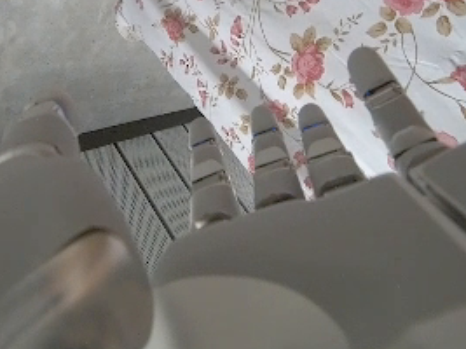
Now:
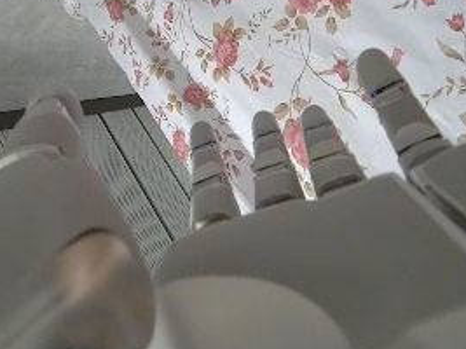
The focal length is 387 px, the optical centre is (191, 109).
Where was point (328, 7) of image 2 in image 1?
[439, 5]
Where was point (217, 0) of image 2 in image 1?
[293, 9]
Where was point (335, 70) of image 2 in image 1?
[455, 78]
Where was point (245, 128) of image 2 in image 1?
hidden
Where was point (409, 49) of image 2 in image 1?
out of view
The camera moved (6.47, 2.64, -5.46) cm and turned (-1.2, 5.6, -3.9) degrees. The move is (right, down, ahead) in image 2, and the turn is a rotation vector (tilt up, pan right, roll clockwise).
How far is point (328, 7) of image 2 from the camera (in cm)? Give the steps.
Match in image 1: (439, 5)
Lens distortion: small, but non-square pixels can throw off triangulation
Depth ≈ 54.4 cm
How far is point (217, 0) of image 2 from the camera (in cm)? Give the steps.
Match in image 1: (293, 9)
Lens distortion: small, but non-square pixels can throw off triangulation
Depth ≈ 67.1 cm
